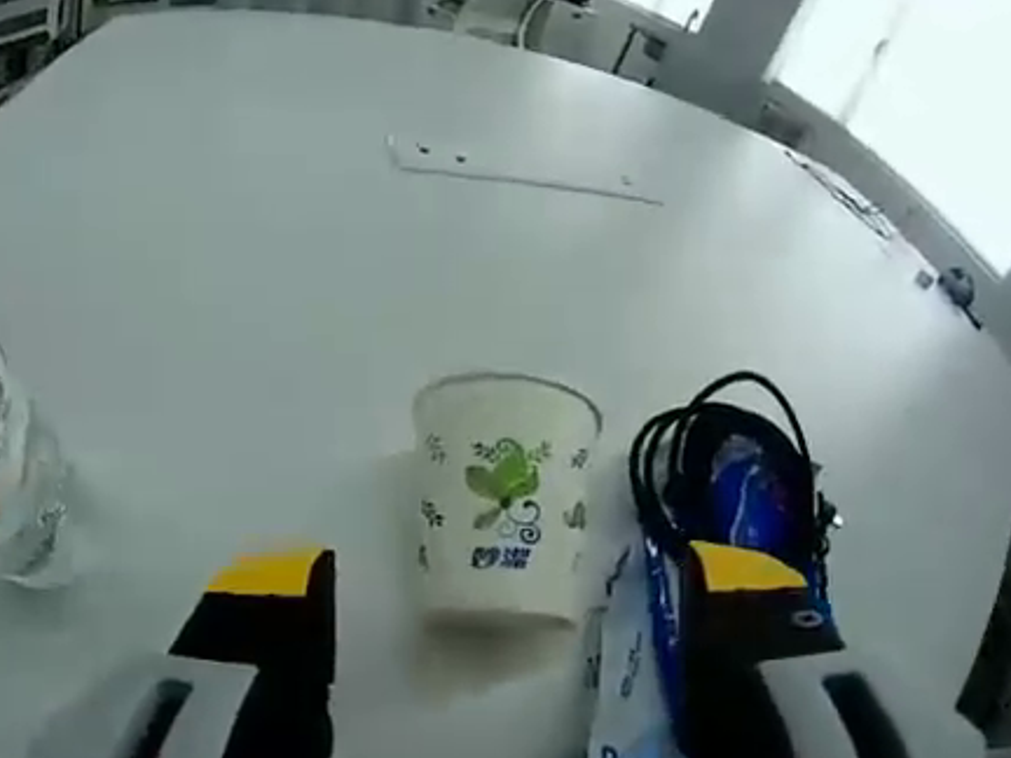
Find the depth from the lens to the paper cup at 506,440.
15.4 cm
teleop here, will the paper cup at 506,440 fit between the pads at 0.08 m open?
yep
